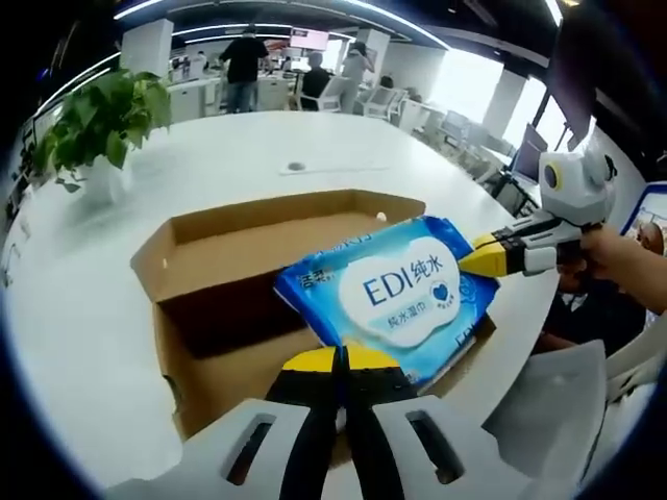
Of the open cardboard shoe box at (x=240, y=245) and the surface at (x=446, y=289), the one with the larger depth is the open cardboard shoe box at (x=240, y=245).
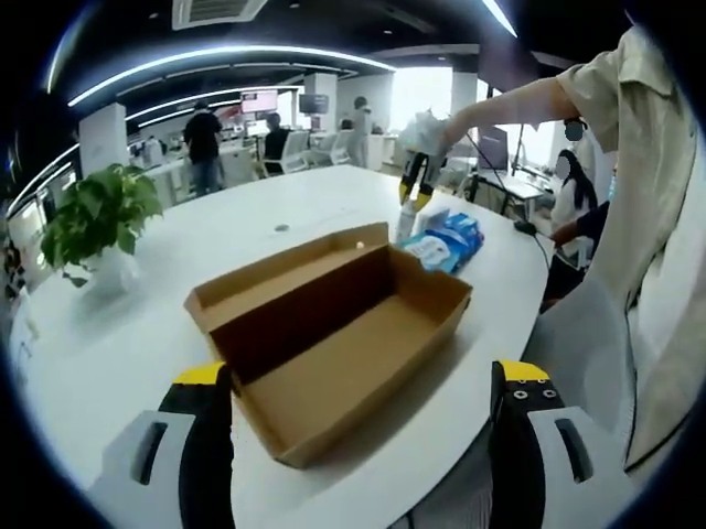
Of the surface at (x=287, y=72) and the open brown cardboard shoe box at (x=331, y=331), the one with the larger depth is the surface at (x=287, y=72).
